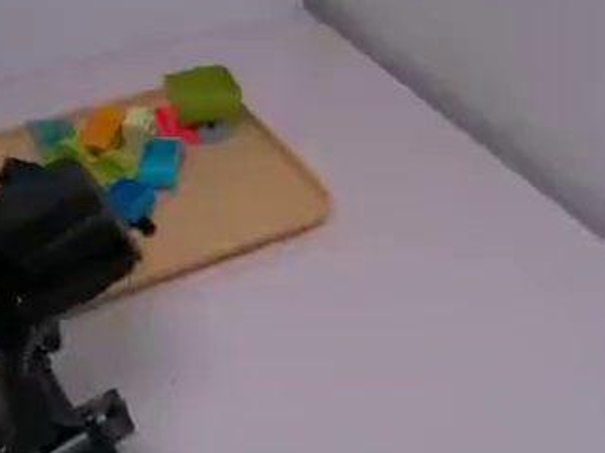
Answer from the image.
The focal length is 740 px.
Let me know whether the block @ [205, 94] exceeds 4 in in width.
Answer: No.
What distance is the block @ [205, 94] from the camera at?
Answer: 69.4 cm.
